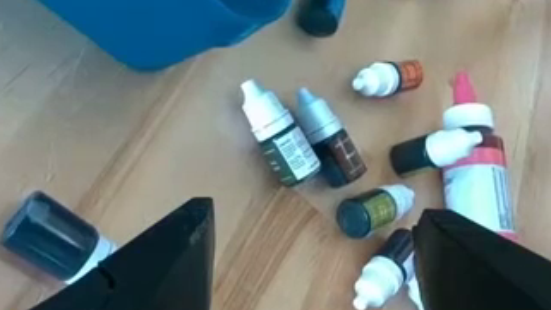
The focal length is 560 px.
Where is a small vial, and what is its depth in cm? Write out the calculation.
Location: (54, 235)
Opposite edges: (39, 268), (75, 214)
Size in pixels = sqrt((75 - 39)^2 + (268 - 214)^2) = 65 px
Physical size ≈ 2.0 cm
Depth = focal length * physical size / size in pixels = 560 * 2.0 / 65 = 17.2 cm
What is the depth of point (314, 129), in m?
0.258
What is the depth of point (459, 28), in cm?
39.8
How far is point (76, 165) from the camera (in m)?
0.199
